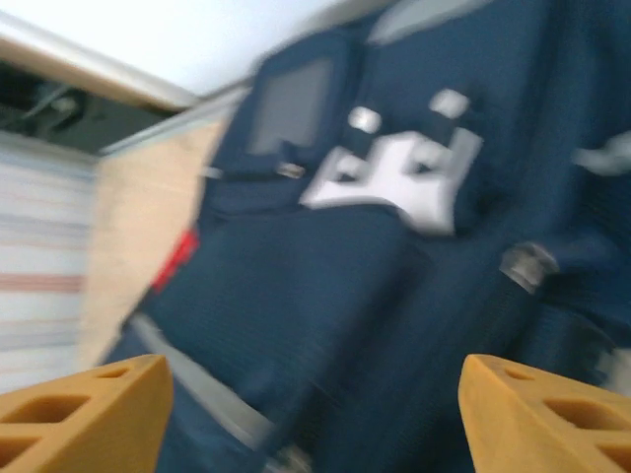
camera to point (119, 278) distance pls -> Somewhere near 64.6 cm.
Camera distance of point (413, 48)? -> Somewhere near 25.7 cm.
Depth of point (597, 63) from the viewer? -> Looks like 18.5 cm.
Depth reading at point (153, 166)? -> It's roughly 61.5 cm from the lens.
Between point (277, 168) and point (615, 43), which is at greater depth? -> Point (277, 168), I'd say.
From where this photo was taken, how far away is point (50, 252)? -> Point (50, 252) sits about 73.8 cm away.
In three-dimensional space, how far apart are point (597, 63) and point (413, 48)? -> The distance is about 10.9 cm.
